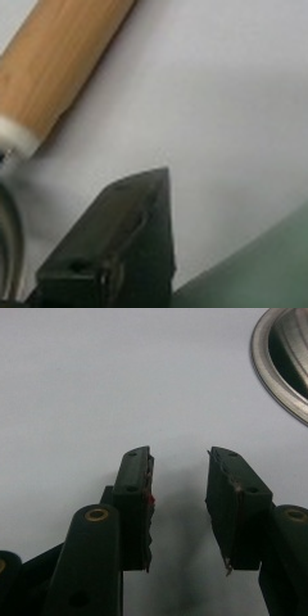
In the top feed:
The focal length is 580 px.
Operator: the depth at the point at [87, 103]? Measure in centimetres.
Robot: 16.6 centimetres.
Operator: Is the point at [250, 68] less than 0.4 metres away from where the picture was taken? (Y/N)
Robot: Y.
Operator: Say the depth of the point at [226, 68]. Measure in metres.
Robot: 0.154 metres.
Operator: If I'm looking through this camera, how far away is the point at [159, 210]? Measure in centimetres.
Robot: 9.5 centimetres.
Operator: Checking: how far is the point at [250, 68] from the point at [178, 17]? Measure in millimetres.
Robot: 30 millimetres.
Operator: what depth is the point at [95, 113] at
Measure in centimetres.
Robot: 16.3 centimetres.
